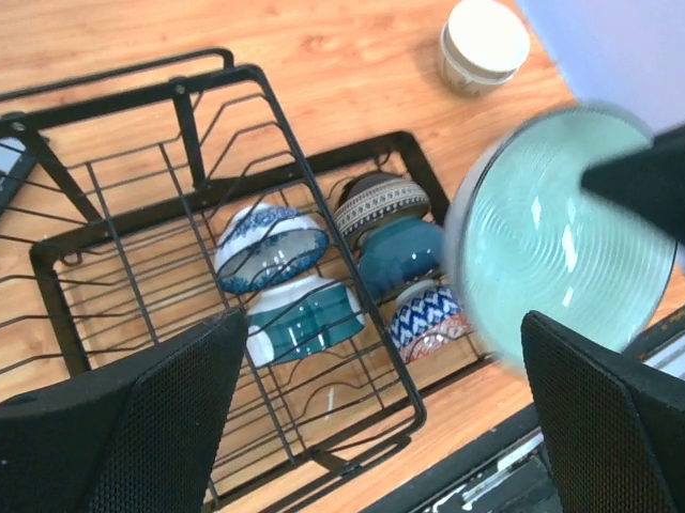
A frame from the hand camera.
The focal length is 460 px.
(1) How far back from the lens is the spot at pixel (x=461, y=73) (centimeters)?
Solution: 60.2
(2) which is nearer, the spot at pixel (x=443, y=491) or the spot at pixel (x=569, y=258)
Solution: spot at pixel (x=569, y=258)
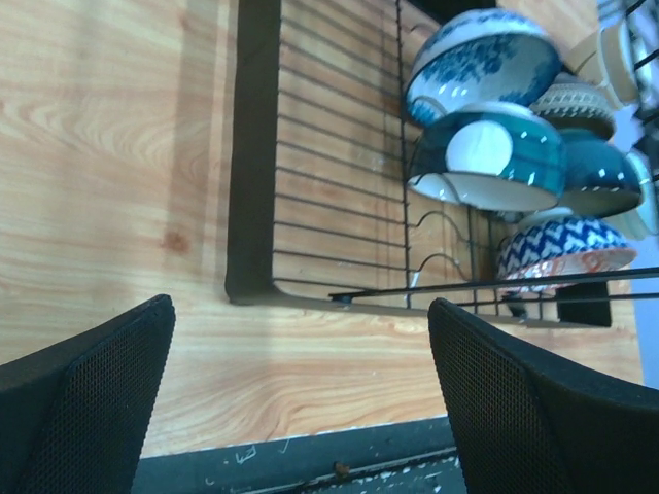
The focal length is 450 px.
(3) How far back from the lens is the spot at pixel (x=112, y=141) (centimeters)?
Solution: 23.5
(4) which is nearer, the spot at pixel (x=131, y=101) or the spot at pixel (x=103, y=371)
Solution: spot at pixel (x=103, y=371)
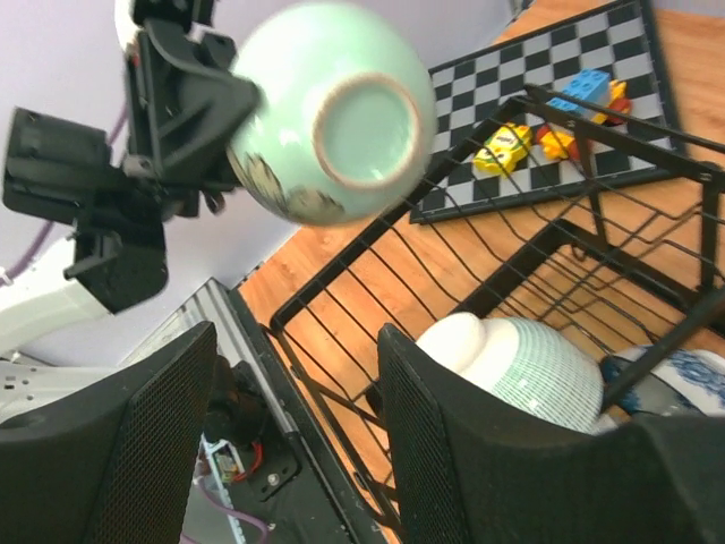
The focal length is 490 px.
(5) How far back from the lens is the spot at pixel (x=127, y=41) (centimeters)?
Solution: 29.5
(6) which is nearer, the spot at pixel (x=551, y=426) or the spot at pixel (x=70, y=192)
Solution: spot at pixel (x=551, y=426)
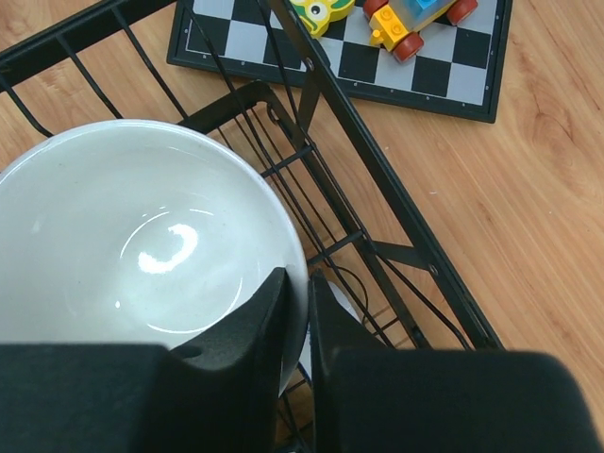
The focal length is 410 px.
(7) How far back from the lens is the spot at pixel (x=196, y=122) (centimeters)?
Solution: 34.3
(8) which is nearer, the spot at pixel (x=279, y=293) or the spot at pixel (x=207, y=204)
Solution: spot at pixel (x=279, y=293)
